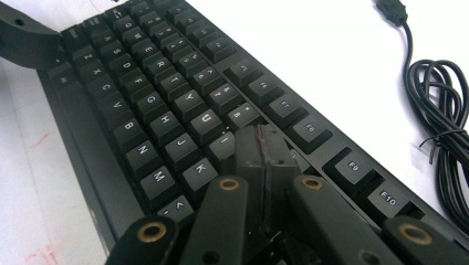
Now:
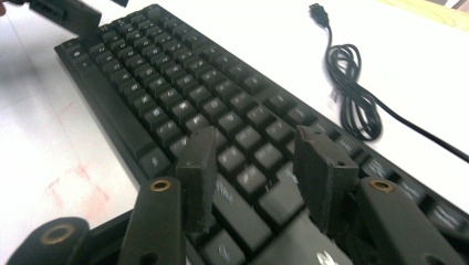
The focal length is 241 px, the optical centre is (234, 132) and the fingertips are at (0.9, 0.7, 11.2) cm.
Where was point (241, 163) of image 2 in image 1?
out of view
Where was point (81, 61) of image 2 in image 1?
[59, 73]
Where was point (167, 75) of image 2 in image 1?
[177, 107]
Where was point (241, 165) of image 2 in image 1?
out of view
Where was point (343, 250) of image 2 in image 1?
out of view
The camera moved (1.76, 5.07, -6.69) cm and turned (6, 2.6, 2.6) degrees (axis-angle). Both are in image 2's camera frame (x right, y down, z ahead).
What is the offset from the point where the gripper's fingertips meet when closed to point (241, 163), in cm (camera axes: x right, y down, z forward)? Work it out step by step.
Match in image 1: out of view, so can't triangulate
Depth by eye: about 15.1 cm
Right of the camera = (x - centre x) * depth / focal length = (241 - 234) * 15.1 / 241 = 0.4 cm
Down from the camera = (y - centre y) * depth / focal length = (163 - 132) * 15.1 / 241 = 1.9 cm
Offset = (right, down, depth) - fingertips = (0.4, 1.9, 15.1) - (0.9, 0.7, 11.2) = (-0.5, 1.2, 3.9) cm
Is that point where the fingertips would close? no
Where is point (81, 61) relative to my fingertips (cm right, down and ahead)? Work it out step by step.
Match in image 1: (59, 73)
Lens distortion: small
Without the rotation = (59, 73) rotated by (-6, -2.6, -2.6) degrees = (43, 106)
Shift in y = 106 - 61 = 45 px
Pixels from centre = 106 - 132 = -26 px
Depth = (focal length * move down - pixels from centre * move ahead) / shift = (241 * 5.07 - (-26) * (-6.69)) / 45 = (1221.87 - 173.94) / 45 = 1047.93 / 45 = 23.3 cm
Right of the camera = (x - centre x) * depth / focal length = (81 - 234) * 23.3 / 241 = -14.8 cm
Down from the camera = (y - centre y) * depth / focal length = (61 - 132) * 23.3 / 241 = -6.9 cm
Offset = (right, down, depth) - fingertips = (-14.8, -6.9, 23.3) - (0.9, 0.7, 11.2) = (-15.7, -7.6, 12.1) cm
Is that point where the fingertips would close? no
